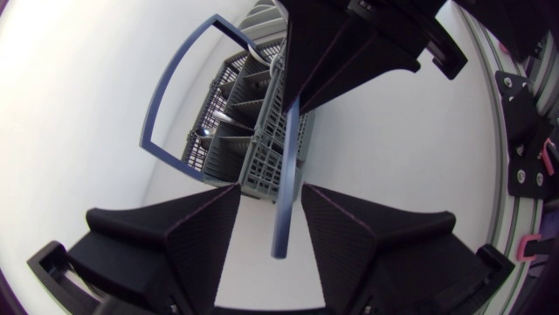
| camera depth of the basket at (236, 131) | 28 centimetres |
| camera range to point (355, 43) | 7 centimetres |
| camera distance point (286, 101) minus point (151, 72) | -50 centimetres |
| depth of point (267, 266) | 26 centimetres |
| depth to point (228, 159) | 27 centimetres |
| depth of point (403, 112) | 23 centimetres |
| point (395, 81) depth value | 25 centimetres |
